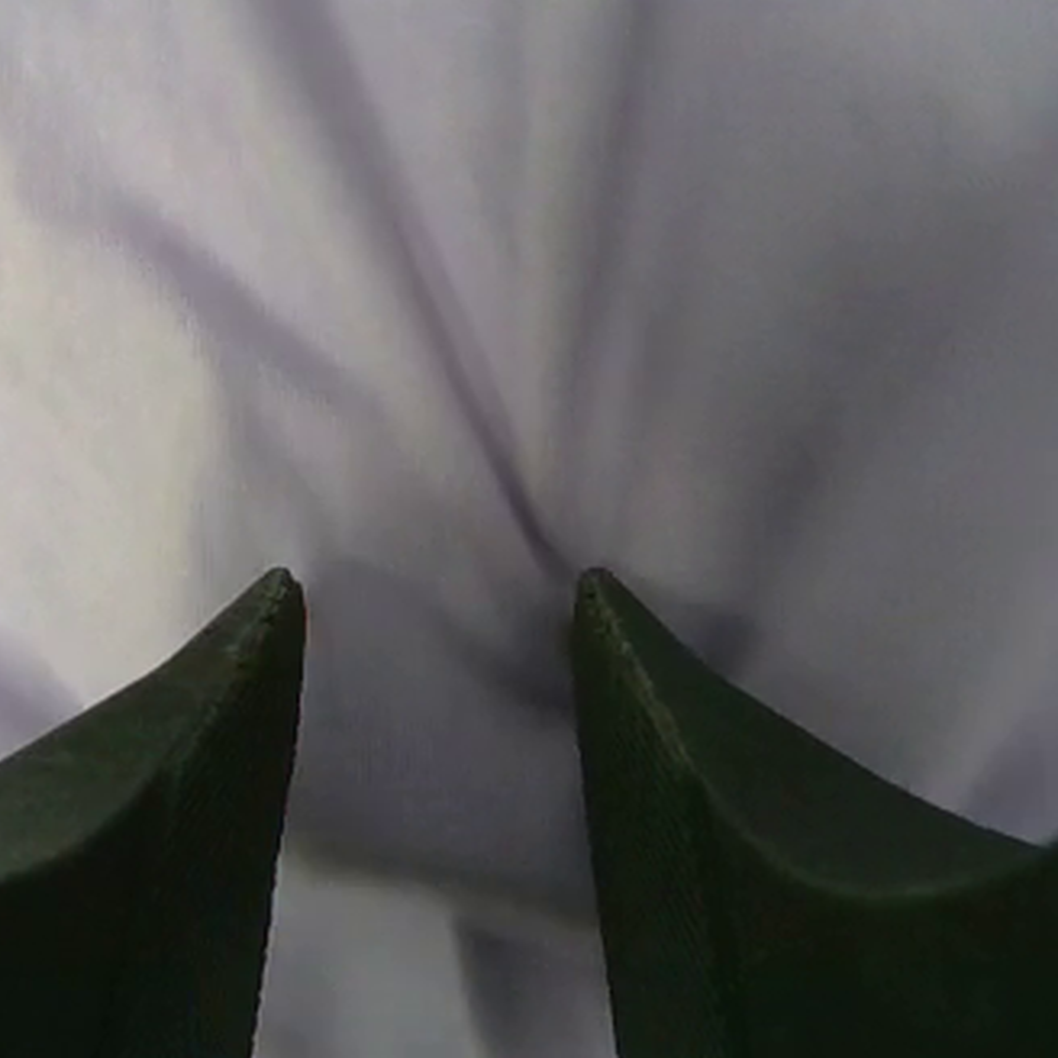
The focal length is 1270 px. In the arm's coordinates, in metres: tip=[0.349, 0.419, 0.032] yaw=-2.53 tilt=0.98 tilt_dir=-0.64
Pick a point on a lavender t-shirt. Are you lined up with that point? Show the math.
Lavender t-shirt: at (479, 133)
Spot straight below the gripper: (477, 591)
Gap right in the picture ≈ 0.001 m
Gap up in the picture ≈ 0.058 m
Picture right, in the arm's axes = (cos(yaw), sin(yaw)) = (cos(-2.53), sin(-2.53)) = (-0.819, -0.574)
Picture up, in the arm's axes = (-sin(yaw), cos(yaw)) = (0.574, -0.819)
Move = gap right × picture right + gap up × picture up = 0.001 × (-0.819, -0.574) + 0.058 × (0.574, -0.819) = (0.032, -0.048) m
Goal = tip + move = (0.349, 0.419) + (0.032, -0.048) = (0.381, 0.371) m
Distance to move = √(0.032² + (-0.048)²) = 0.058 m
Lined up (within 0.02 m)? 0.058 ≥ 0.02, so no
